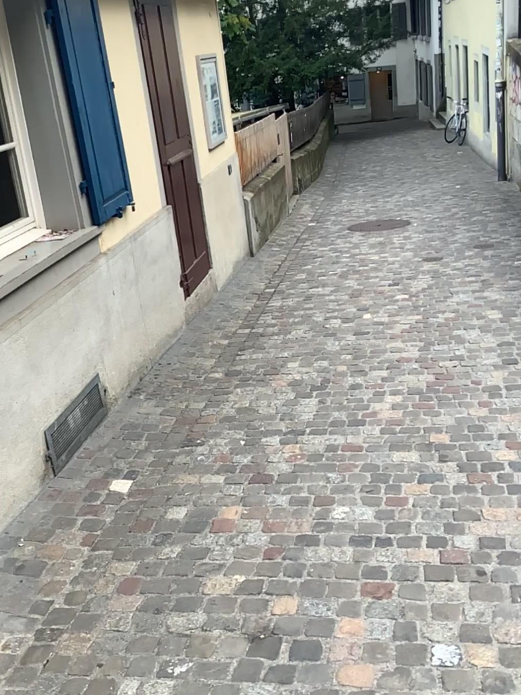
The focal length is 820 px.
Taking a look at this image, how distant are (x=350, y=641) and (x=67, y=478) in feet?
5.57

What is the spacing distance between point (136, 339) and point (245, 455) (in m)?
1.38

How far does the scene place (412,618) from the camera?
2473 mm

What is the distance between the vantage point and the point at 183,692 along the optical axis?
2287 millimetres

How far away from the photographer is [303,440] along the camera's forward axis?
12.6 feet

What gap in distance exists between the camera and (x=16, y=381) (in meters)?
3.39

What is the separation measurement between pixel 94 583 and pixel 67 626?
23 centimetres

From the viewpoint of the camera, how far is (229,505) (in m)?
3.30

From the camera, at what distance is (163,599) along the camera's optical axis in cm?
272

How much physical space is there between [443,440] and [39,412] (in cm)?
177

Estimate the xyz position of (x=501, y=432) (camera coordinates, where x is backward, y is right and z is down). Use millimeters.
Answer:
(-3664, 1073, 378)

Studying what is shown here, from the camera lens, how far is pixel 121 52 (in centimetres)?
490

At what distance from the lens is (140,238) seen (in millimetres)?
4995

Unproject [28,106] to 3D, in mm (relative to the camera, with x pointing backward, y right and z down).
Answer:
(-3978, -1122, -1165)

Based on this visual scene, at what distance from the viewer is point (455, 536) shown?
9.45 feet

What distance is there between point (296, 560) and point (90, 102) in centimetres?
277

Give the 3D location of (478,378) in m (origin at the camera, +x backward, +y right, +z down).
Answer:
(-4.31, 1.14, 0.16)
